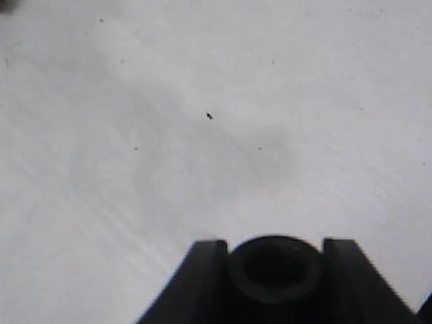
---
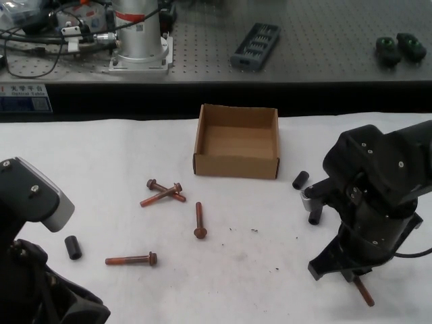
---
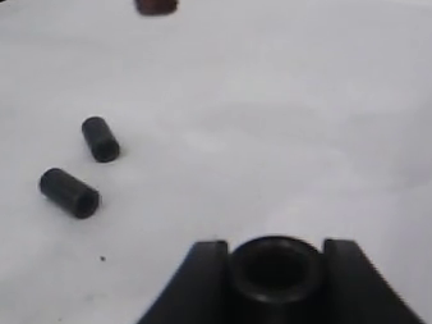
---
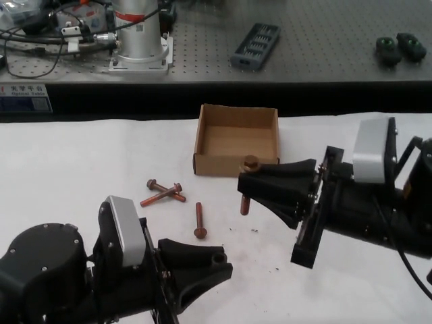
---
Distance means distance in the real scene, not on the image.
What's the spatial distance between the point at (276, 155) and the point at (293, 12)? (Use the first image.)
around 0.08m
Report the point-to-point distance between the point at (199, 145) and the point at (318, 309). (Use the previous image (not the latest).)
around 0.32m
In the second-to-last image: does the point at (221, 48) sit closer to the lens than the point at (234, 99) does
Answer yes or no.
no
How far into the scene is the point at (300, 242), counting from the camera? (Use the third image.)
around 0.11m
